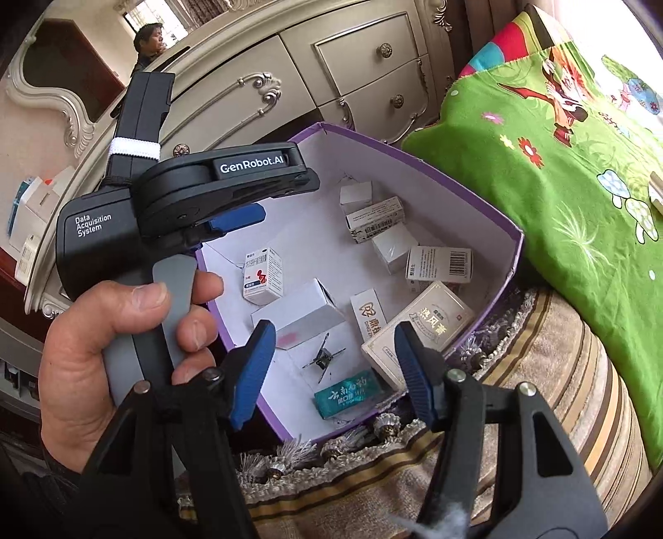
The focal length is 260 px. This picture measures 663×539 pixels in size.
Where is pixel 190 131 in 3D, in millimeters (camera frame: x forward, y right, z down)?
(309, -222, -193)

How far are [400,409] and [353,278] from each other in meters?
0.193

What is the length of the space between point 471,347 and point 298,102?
0.400 m

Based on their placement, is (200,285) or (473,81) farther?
(473,81)

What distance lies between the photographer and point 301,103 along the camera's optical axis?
1.166ft

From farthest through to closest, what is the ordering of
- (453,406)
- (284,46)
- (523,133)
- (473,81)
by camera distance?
(284,46), (473,81), (523,133), (453,406)

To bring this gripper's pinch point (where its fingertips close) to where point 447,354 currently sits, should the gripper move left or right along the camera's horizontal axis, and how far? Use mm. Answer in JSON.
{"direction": "right", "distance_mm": 69}

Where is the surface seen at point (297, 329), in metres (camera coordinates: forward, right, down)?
(0.261, -0.041, 0.077)

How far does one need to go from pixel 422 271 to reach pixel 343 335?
0.370 ft

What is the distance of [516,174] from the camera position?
168 mm

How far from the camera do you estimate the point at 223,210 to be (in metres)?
0.110

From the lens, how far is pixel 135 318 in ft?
0.240

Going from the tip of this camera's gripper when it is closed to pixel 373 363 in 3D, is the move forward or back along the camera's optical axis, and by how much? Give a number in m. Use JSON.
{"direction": "forward", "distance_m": 0.072}

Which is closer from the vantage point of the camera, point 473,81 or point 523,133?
point 523,133

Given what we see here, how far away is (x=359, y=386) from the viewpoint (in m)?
0.229

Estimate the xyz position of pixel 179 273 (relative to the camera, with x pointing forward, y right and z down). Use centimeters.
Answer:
(11.0, -7.8, 0.8)

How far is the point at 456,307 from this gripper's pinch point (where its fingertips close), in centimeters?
13.2

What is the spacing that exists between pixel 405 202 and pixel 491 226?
0.134m

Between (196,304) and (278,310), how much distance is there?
13.9 centimetres

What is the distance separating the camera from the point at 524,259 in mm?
163

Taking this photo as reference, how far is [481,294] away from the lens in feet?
0.750

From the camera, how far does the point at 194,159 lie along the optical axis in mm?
83

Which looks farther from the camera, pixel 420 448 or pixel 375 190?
pixel 375 190

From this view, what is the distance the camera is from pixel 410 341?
0.322ft

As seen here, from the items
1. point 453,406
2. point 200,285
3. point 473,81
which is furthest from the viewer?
point 473,81

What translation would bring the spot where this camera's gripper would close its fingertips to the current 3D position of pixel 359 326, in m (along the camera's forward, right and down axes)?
(0.141, 0.025, 0.039)

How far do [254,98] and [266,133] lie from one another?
2.67 inches
